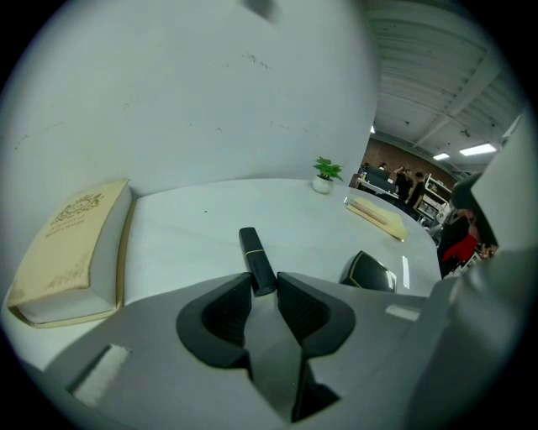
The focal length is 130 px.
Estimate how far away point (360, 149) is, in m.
1.129
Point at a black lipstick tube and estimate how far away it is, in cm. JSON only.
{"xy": [255, 254], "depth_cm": 12.7}
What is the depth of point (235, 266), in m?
0.125
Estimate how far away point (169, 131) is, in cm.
17.9
